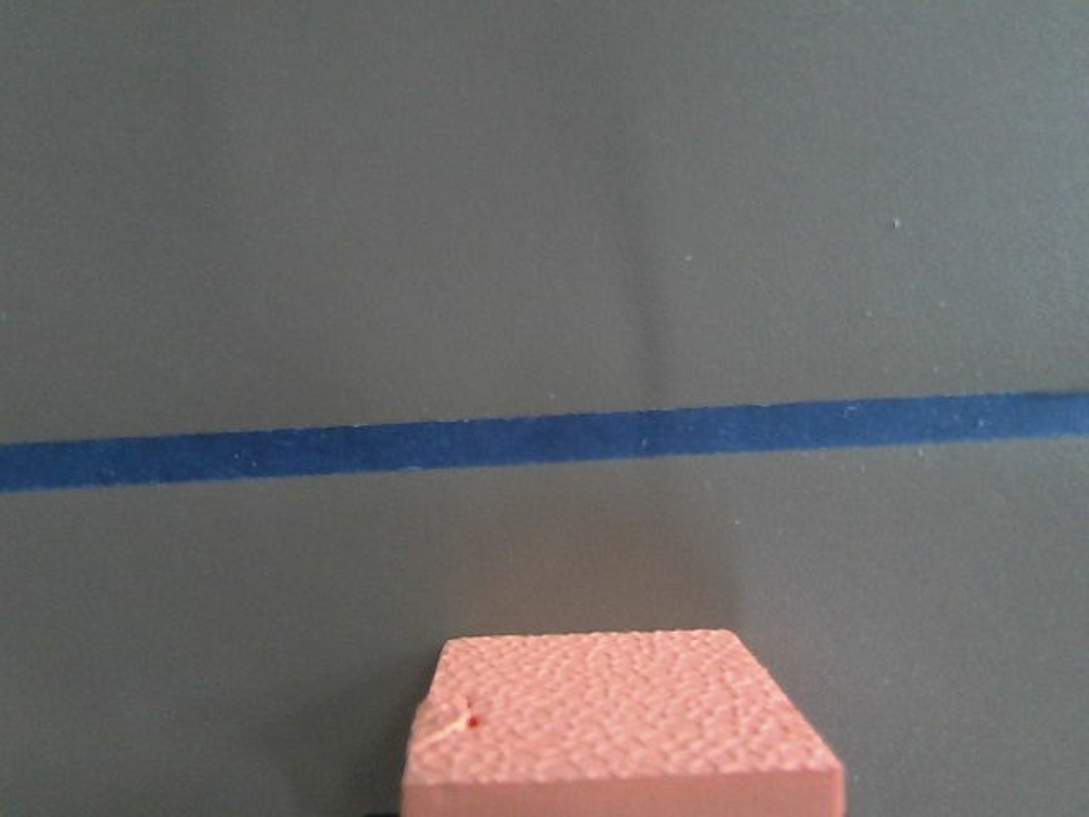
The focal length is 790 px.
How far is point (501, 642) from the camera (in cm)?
16.0
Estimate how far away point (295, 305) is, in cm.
16.2
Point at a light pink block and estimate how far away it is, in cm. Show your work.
Location: (591, 724)
Opposite edges: (414, 723), (807, 723)
Size in the image = 807 − 414 = 393 px
True size ≈ 5.9 cm
Depth = focal length × true size / size in the image = 790 × 5.9 / 393 = 11.9 cm
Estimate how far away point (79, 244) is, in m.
0.16
